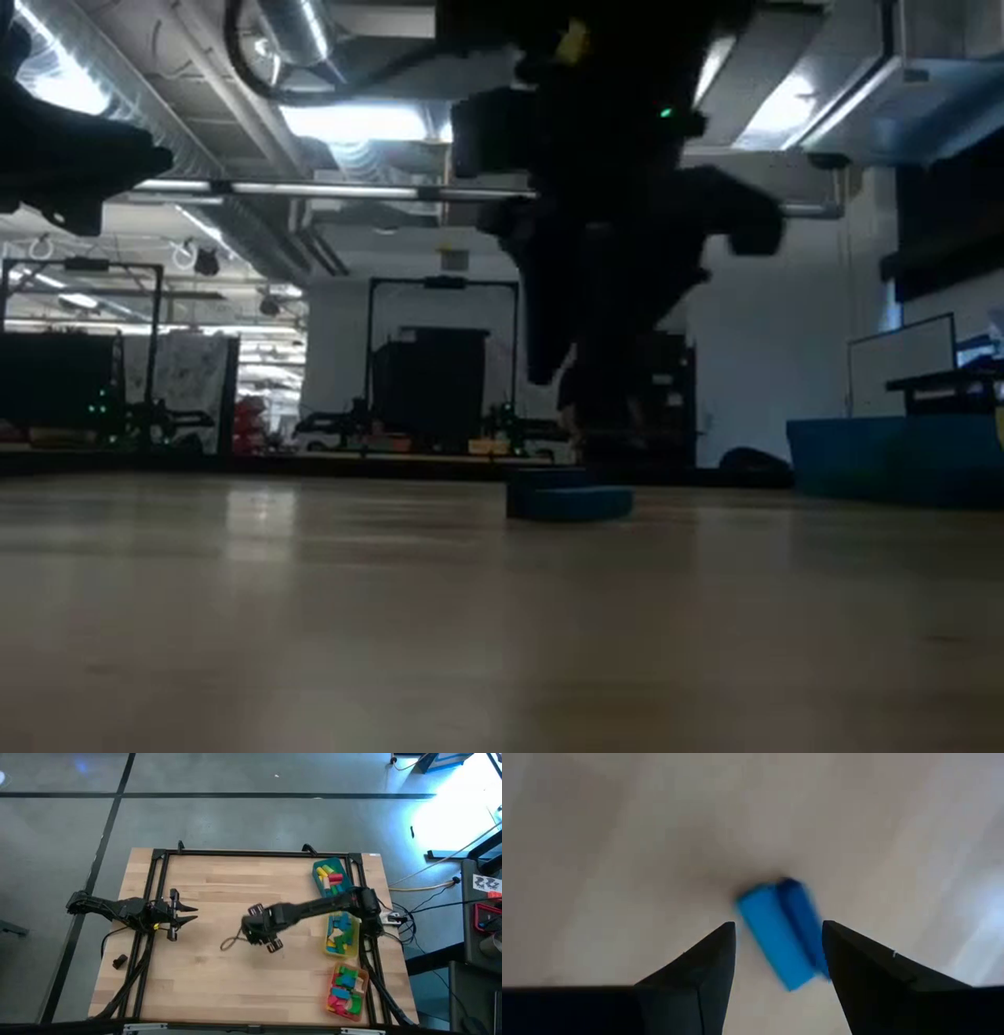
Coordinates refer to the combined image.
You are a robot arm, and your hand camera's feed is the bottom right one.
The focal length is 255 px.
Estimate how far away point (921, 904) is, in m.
0.203
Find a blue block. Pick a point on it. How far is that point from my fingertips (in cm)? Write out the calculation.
Where the fingertips would meet: at (776, 937), depth ≈ 10.9 cm
Blue block: at (781, 933), depth ≈ 16.2 cm
Forward = object depth - fingertip depth = 16.2 - 10.9 = 5.3 cm
Right of the fingertips ≈ 0.8 cm
Down from the fingertips ≈ 0.6 cm
Straight-line distance = sqrt(forward^2 + right^2 + down^2) = sqrt(5.3^2 + 0.8^2 + 0.6^2) = 5.4 cm
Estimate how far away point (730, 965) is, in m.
0.095
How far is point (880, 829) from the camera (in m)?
0.181
